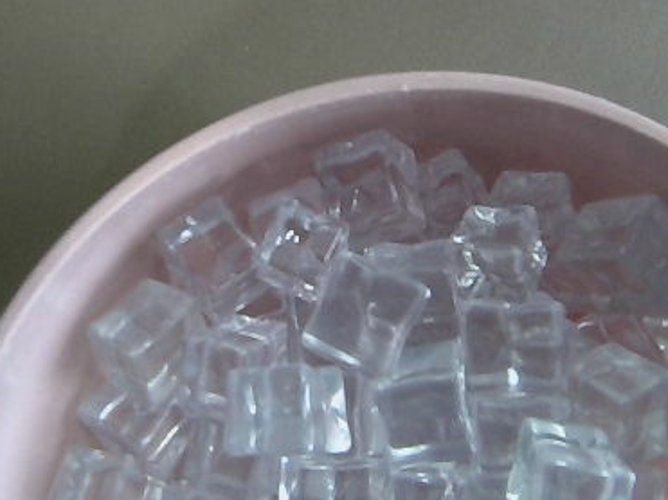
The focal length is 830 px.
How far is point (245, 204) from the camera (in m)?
0.22
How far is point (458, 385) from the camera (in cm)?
20.2
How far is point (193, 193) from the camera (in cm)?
21.2
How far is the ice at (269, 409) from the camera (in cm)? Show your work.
True size ≈ 2.8 cm
Endpoints: (227, 409), (344, 409)
Apparent size = 344 − 227 = 117 px
Distance = focal length × true size ÷ apparent size = 830 × 2.8 ÷ 117 = 19.9 cm
